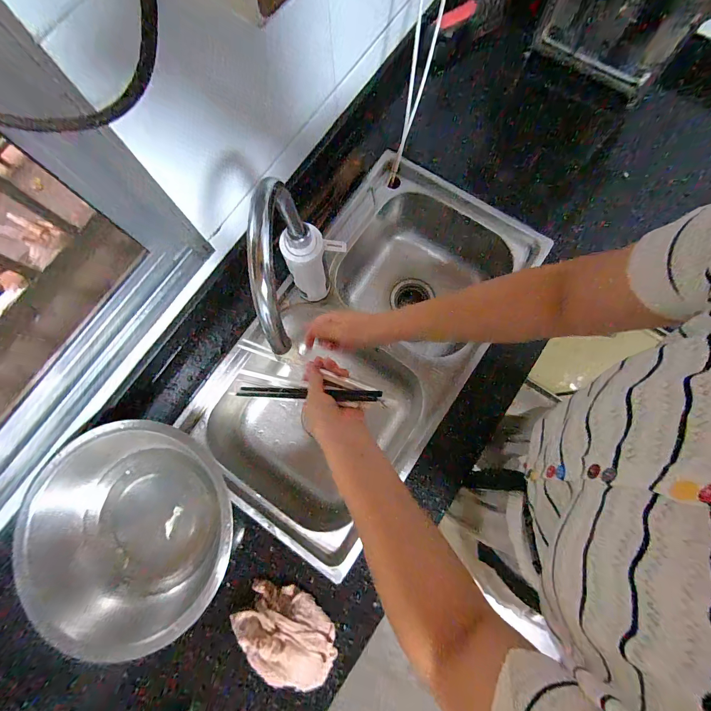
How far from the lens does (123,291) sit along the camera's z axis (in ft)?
1.787

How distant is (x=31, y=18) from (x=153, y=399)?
1.646 feet

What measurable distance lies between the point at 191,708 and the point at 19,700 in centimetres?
23.7

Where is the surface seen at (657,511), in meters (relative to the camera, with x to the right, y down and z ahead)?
(0.179, 0.093, 0.199)

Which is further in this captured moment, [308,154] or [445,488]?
[308,154]

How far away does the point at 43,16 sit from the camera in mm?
263

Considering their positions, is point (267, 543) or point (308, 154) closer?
point (267, 543)

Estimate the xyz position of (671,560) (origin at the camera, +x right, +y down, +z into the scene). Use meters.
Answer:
(0.168, 0.109, 0.178)

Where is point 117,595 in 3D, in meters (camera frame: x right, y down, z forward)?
(-0.367, 0.370, 0.518)

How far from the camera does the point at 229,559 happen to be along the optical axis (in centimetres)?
54.6

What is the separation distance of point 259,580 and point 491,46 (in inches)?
46.15

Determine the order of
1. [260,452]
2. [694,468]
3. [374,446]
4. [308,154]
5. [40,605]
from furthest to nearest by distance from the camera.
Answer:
1. [260,452]
2. [308,154]
3. [40,605]
4. [374,446]
5. [694,468]

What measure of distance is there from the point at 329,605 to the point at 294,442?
0.342m

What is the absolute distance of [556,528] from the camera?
29.1 cm

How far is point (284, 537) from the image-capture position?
56.6 centimetres

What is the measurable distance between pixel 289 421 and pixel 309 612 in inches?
15.13

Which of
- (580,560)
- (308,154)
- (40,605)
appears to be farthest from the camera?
(308,154)

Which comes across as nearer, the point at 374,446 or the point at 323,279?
the point at 374,446

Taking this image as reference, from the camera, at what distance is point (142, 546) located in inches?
22.44

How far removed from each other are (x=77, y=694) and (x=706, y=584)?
80.2 cm

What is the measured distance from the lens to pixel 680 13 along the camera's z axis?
0.563m

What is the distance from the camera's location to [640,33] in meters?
0.608

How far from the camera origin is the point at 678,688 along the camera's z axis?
0.488ft
